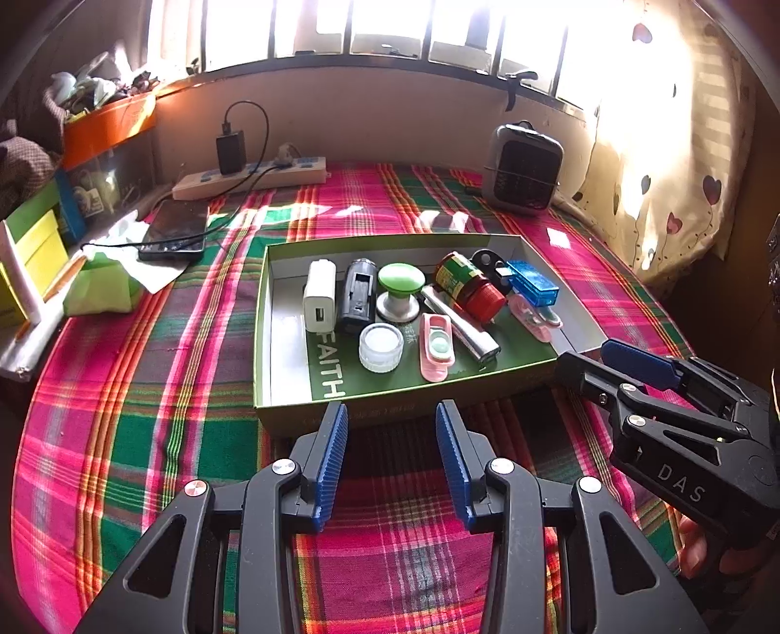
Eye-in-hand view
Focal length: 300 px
1. Give me the depth of the power strip. In cm, please. A rough figure will do. Just the number. Write "none" for anything that's not in the picture.
38
2. Point to the white charger, then give the depth in cm. Write "none" for anything that's not in the picture.
<319, 302>, 19 centimetres
3. At which pixel can you see a phone, and how far away, in cm? Write "none" for anything that's not in the picture.
<172, 237>, 25 centimetres
4. Point to the shallow green box, then give the depth in cm. Write "none" for anything that's not in the picture.
<273, 389>, 17 centimetres
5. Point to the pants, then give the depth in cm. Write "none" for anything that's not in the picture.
none
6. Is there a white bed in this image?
Nope
